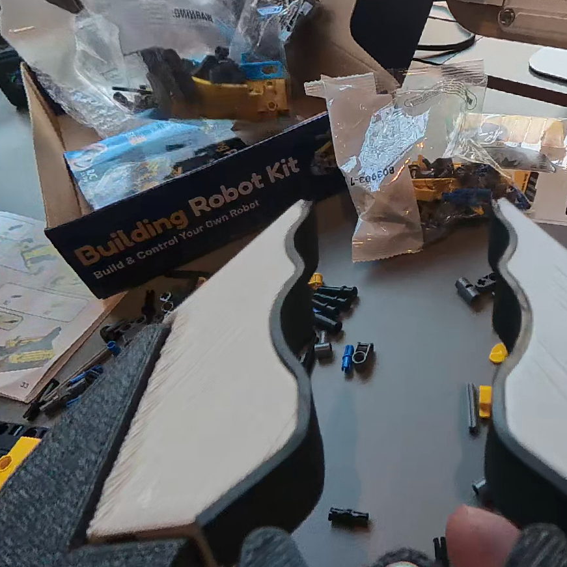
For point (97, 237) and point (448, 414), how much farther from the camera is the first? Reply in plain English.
Point (97, 237) is more remote from the camera than point (448, 414) by 102 mm.
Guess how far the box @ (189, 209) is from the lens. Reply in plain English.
The z-distance from the camera to the box @ (189, 209) is 345 mm.
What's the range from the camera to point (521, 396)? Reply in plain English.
The camera is separated from point (521, 396) by 73 mm.
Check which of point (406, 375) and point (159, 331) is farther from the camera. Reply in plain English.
Between point (406, 375) and point (159, 331), the greater distance from the camera belongs to point (406, 375).
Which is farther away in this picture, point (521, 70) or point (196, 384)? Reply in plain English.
Between point (521, 70) and point (196, 384), the object deeper in the scene is point (521, 70).
